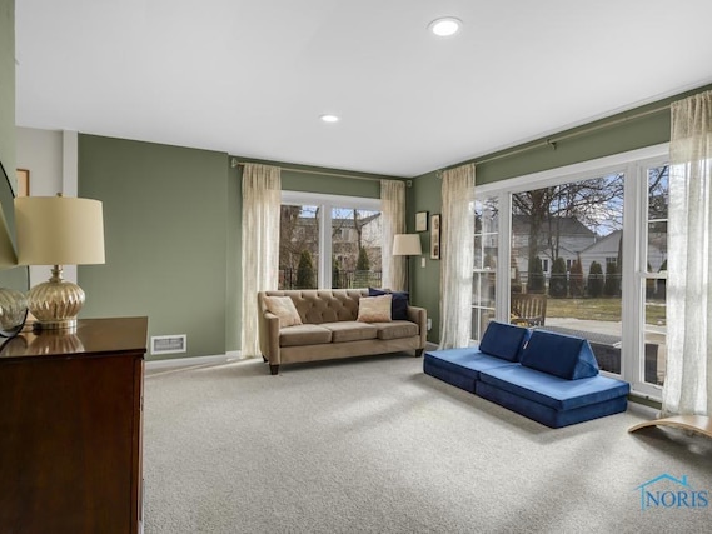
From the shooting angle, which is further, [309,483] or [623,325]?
[623,325]

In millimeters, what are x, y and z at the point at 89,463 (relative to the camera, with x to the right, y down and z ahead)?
(-795, 588, 1292)

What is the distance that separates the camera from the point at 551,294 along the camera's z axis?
4.39m

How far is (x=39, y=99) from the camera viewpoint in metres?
3.56

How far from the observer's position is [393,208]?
20.9ft

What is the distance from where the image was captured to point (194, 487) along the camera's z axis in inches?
91.4

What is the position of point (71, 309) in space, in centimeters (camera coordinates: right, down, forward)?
(-119, 18, 182)

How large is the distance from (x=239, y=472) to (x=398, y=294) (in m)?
3.42

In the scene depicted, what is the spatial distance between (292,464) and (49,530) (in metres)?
1.45

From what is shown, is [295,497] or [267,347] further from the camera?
[267,347]

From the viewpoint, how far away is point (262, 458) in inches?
104

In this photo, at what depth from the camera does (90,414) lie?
1295 mm

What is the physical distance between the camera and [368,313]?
5.40 m

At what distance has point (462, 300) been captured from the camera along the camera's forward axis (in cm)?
529

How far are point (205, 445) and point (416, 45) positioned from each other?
2.89 metres

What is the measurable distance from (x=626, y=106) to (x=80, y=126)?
505 centimetres

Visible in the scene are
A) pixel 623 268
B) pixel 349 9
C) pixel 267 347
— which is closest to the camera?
pixel 349 9

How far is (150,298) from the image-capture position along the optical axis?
478cm

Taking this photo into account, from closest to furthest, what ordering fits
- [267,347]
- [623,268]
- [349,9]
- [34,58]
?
[349,9] → [34,58] → [623,268] → [267,347]

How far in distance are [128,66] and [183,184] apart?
83.3 inches

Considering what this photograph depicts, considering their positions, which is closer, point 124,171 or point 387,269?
point 124,171

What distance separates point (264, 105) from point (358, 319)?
2.89 metres

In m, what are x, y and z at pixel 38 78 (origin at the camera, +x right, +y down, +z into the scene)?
(-2.29, -1.37, 3.14)
